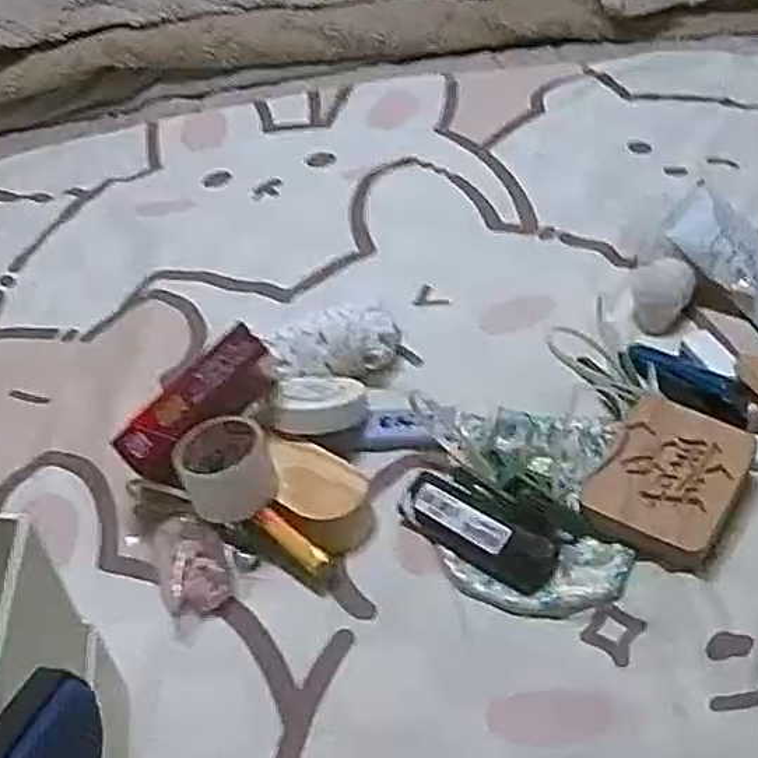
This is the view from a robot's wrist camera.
If a pan meant to centre the red box near [196, 389] went the right way but far too far, which edge of the view would the red box near [196, 389] drift toward, left or right?
right
If the camera pans left, does the red box near [196, 389] leave the frame earlier or later than whatever is at the centre right now?
later
Should a gripper that must stay clear of the tape roll avoid moving left from the black tube, as seen by the camera?
yes
